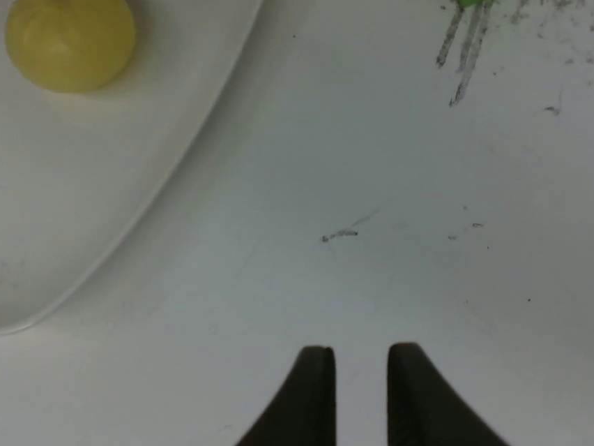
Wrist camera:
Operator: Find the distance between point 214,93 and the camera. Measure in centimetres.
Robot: Point 214,93 sits about 29.2 cm away.
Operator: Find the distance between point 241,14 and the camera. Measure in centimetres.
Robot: Close to 29.9 cm.
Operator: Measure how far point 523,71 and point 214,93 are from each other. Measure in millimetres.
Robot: Roughly 140 mm in a straight line.
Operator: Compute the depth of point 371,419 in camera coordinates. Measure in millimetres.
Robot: 252 mm or so.
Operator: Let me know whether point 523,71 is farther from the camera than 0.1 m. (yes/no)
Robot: Yes
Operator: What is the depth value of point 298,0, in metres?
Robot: Its depth is about 0.297 m.
